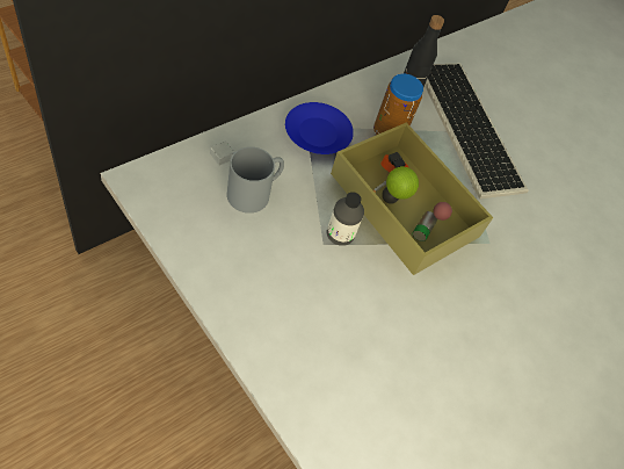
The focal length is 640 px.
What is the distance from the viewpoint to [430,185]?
1456 mm

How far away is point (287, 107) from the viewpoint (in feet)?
4.980

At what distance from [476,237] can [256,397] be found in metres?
0.594

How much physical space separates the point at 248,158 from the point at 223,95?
1.919 ft

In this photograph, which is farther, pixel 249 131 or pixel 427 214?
pixel 249 131

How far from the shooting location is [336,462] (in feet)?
3.550

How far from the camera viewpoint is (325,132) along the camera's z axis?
58.56 inches

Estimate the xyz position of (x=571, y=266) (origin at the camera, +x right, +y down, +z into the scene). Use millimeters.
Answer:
(576, 71, 1399)

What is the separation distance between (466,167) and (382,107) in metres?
0.248

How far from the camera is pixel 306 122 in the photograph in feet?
4.907

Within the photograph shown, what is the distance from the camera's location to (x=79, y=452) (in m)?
1.687

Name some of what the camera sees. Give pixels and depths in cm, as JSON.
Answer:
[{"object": "battery", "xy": [425, 226], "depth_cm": 134.4}, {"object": "jar", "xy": [399, 102], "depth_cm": 139.9}, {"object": "keyboard", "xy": [473, 132], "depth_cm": 155.5}, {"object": "plate", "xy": [319, 128], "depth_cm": 149.3}]

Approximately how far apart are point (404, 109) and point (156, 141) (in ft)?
2.480

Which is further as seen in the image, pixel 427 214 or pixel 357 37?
pixel 357 37

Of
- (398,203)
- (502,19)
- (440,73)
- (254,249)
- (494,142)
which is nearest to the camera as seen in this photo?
(254,249)

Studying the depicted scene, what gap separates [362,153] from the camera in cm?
142.8

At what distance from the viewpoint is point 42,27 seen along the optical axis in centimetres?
131.0

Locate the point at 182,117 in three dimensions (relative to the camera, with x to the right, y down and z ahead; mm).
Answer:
(-363, -328, 1800)
